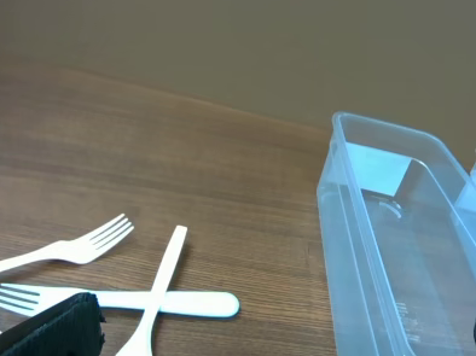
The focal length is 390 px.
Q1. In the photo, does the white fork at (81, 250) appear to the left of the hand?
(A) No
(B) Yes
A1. B

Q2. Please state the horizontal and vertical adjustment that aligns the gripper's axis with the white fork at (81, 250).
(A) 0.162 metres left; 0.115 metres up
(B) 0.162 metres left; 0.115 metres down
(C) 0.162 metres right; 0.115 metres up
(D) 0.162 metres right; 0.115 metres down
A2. B

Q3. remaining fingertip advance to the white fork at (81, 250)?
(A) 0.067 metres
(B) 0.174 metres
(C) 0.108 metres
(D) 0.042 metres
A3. B

